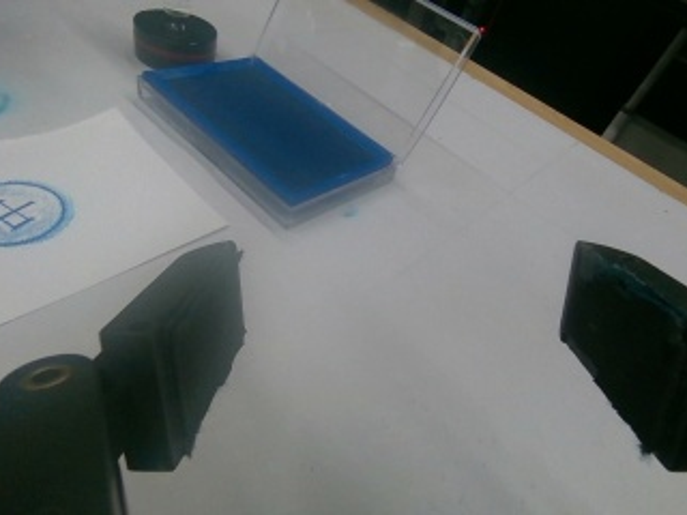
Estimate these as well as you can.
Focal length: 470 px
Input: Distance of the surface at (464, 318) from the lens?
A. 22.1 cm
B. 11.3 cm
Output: A.
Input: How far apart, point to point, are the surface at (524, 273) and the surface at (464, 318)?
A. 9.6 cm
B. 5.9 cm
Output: B.
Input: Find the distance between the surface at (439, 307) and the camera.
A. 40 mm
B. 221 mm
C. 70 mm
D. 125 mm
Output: B.
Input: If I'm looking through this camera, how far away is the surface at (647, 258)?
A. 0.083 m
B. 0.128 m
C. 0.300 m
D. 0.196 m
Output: C.
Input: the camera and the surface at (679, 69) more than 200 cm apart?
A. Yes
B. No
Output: B.
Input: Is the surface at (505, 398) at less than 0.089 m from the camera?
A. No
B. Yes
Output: A.
